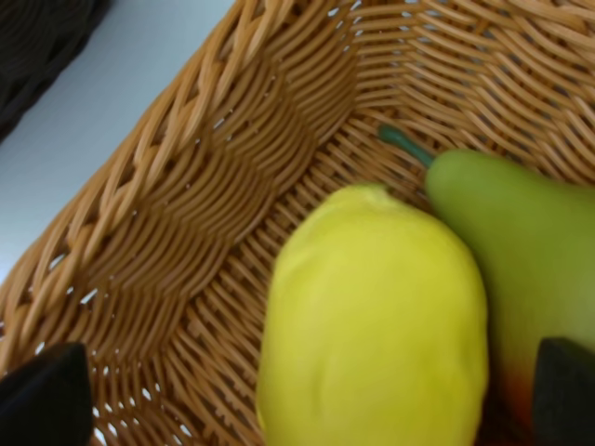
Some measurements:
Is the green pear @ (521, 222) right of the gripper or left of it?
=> right
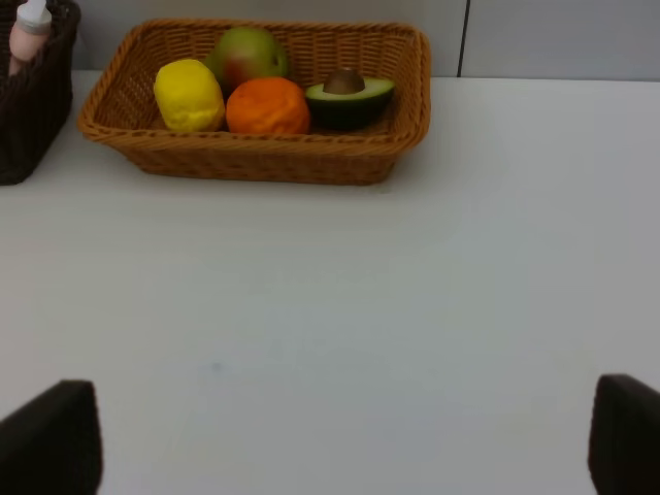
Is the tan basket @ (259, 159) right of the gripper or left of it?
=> left
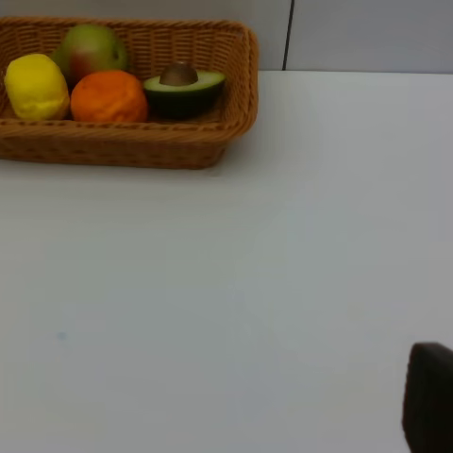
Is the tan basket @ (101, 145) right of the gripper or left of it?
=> left
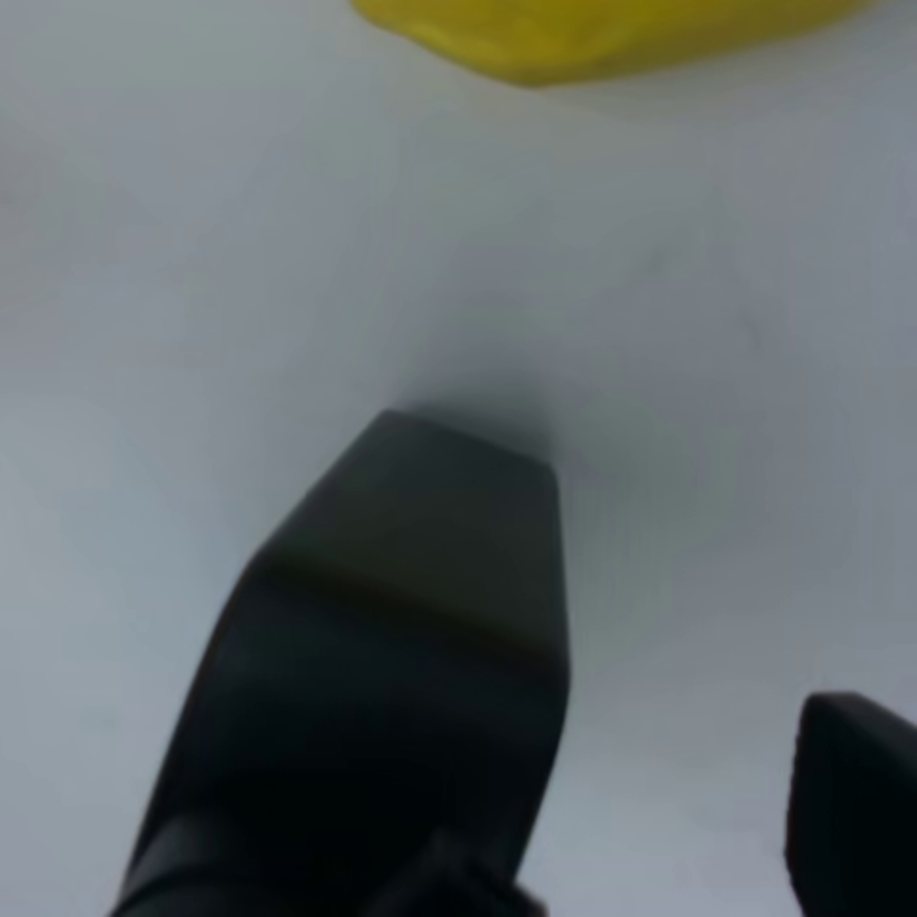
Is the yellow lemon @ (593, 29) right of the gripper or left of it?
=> right
